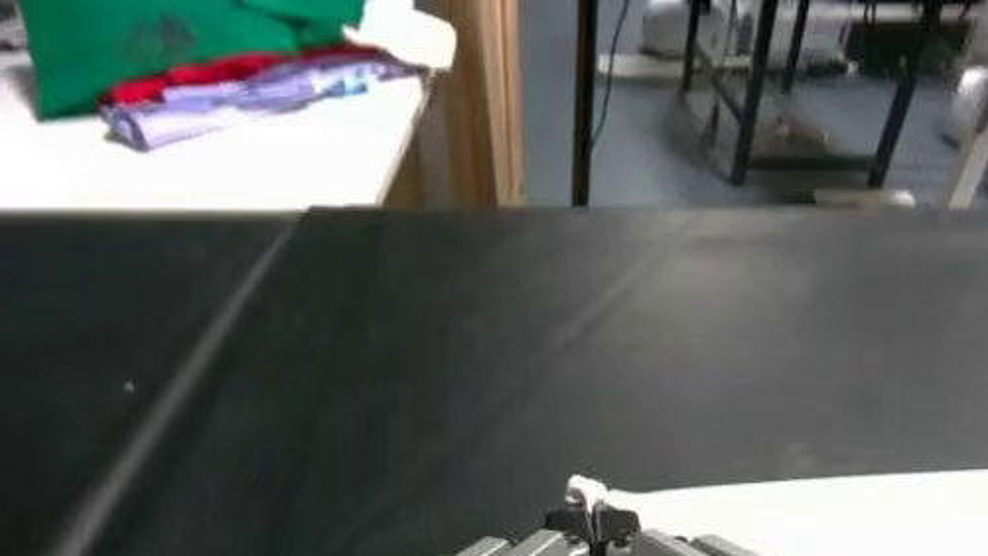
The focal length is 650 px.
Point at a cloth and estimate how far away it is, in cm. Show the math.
Position in the image: (198, 109)
Endpoints: (111, 131), (380, 60)
Size in pixels = √((380 - 111)² + (131 - 60)²) = 278 px
Real size ≈ 23.0 cm
Distance from the camera = focal length · real size / size in pixels = 650 · 23.0 / 278 = 53.8 cm
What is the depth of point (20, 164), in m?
0.465
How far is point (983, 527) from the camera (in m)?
0.231
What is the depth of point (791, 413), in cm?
27.5
